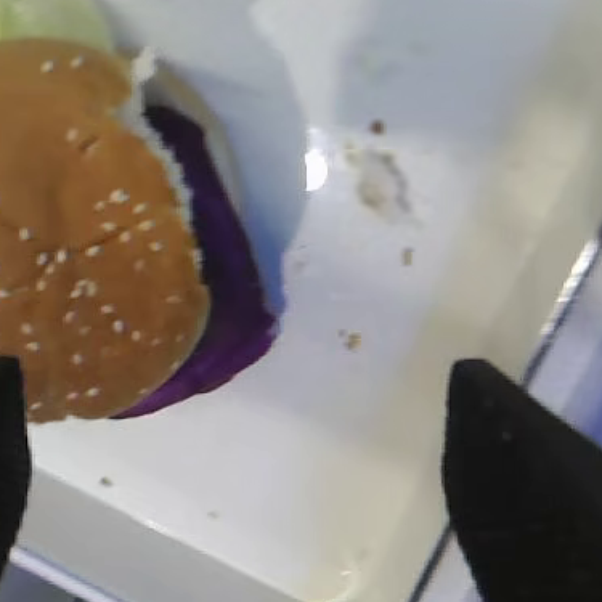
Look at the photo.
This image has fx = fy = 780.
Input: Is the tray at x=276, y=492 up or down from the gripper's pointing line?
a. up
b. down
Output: b
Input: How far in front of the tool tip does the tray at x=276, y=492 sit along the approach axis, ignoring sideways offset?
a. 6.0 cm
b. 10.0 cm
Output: b
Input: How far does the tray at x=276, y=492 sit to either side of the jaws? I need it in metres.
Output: 0.013 m to the right
